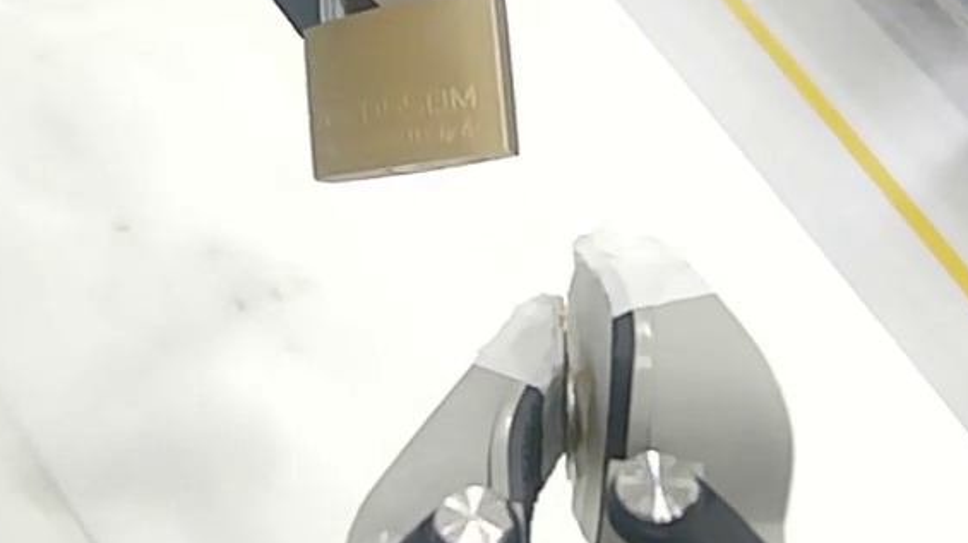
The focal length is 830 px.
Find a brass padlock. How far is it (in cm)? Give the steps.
Position in the image: (412, 86)
Edge pixels: (316, 25), (503, 8)
Span in pixels = √((503 - 316)² + (25 - 8)²) = 188 px
True span ≈ 4.5 cm
Depth = focal length · true span / span in pixels = 830 · 4.5 / 188 = 19.9 cm
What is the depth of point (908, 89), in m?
2.595
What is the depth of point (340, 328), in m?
0.380
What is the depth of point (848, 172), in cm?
210.8
